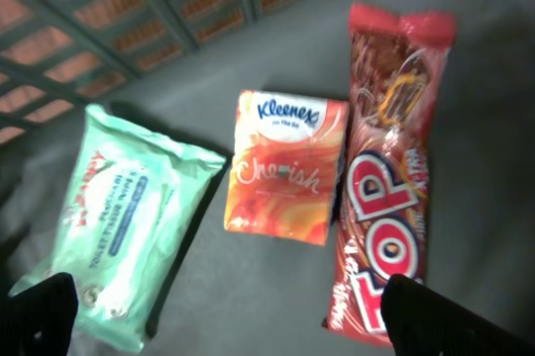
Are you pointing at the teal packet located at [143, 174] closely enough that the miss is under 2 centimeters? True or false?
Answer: False.
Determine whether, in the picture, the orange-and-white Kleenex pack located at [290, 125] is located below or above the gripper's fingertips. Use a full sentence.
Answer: The orange-and-white Kleenex pack located at [290, 125] appears above the gripper's fingertips in the picture.
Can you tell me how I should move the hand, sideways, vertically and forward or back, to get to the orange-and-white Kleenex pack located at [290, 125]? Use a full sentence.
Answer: Expressed in the hand's own frame, the displacement to the orange-and-white Kleenex pack is 3.3 centimeters right, 2.5 centimeters up and 8.6 centimeters forward.
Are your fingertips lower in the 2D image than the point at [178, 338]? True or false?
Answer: False.
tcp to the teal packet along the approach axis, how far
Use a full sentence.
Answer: Only counting the approach direction, the teal packet is forward of the fingertip plane by 9.1 centimeters.
